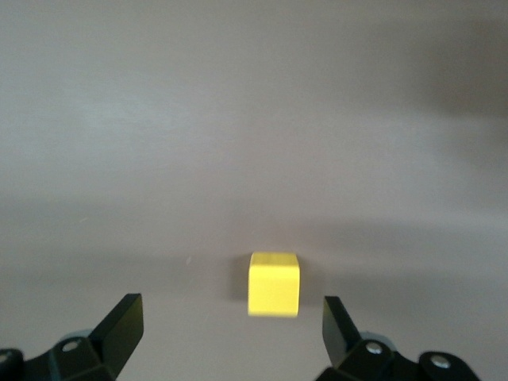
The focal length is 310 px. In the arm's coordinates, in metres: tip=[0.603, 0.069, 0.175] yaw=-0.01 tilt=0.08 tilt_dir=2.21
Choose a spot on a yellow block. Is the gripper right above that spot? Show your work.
Yellow block: pixel (274, 271)
Where the gripper would land: (253, 237)
Error right in the picture ≈ 0.022 m
Error up in the picture ≈ -0.026 m
Picture right, in the arm's axes = (cos(yaw), sin(yaw)) = (cos(-0.01), sin(-0.01)) = (1.000, -0.010)
Picture up, in the arm's axes = (-sin(yaw), cos(yaw)) = (0.010, 1.000)
Move = error right × picture right + error up × picture up = 0.022 × (1.000, -0.010) + (-0.026) × (0.010, 1.000) = (0.022, -0.026) m
Goal = tip + move = (0.603, 0.069) + (0.022, -0.026) = (0.625, 0.043) m
Length of the move = √(0.022² + (-0.026)²) = 0.034 m
Lined up (within 0.02 m)? 0.034 ≥ 0.02, so no
